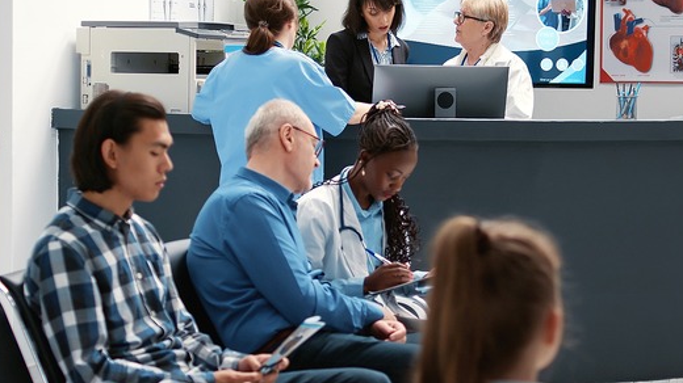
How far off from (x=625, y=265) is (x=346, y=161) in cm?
116

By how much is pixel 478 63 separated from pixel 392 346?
243 centimetres

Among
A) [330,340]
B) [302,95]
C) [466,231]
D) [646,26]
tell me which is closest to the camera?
[466,231]

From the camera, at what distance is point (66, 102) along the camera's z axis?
5.45 meters

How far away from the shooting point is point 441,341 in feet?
5.20

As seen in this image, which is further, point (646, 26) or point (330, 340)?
point (646, 26)

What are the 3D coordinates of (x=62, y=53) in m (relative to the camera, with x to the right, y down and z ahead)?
(-1.19, -0.59, 5.41)

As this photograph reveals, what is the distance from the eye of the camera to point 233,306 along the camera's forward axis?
10.0 ft

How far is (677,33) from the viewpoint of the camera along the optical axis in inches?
373

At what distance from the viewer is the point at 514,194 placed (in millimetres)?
4802

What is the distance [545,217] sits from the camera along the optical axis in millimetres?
4815

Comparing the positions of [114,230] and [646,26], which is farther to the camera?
[646,26]

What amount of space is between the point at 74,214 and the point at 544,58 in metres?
6.42

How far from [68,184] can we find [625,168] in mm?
2312

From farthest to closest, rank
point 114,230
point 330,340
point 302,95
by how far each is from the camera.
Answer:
point 302,95, point 330,340, point 114,230

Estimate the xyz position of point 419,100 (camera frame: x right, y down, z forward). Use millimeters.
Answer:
(302, -353, 4868)

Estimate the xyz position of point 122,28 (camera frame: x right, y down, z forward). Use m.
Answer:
(-0.92, -0.69, 5.35)

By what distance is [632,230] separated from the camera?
4.87 meters

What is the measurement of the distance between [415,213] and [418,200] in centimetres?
5

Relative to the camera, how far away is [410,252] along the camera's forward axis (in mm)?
3842

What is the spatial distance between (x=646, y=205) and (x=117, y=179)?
281 centimetres

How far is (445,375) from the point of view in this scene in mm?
1589

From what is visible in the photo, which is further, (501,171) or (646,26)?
(646,26)
